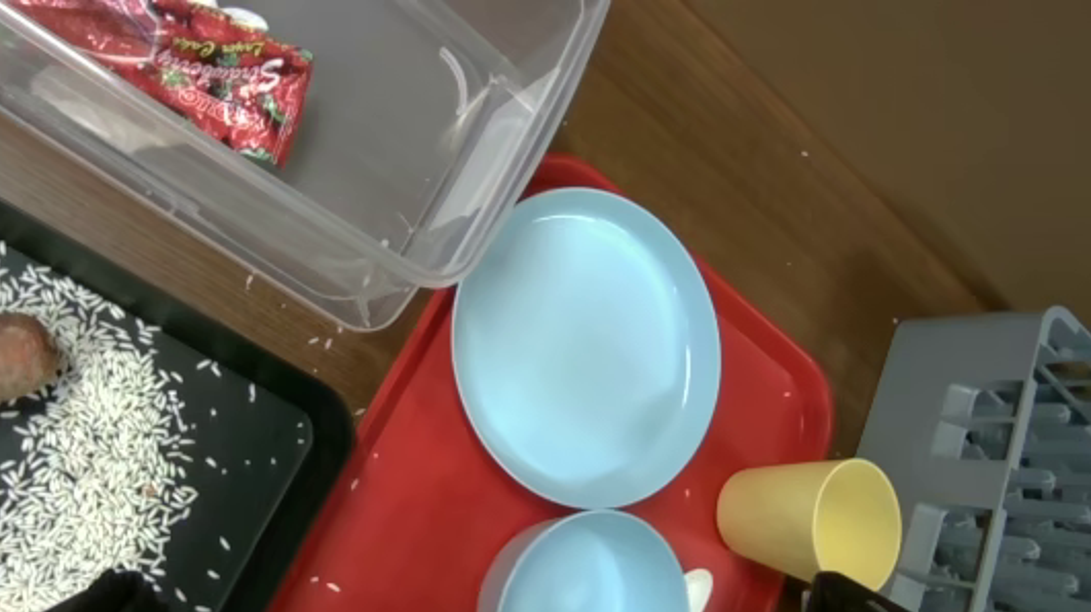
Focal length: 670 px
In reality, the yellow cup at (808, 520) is 7 centimetres wide.
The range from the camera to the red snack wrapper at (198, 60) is 29 centimetres.
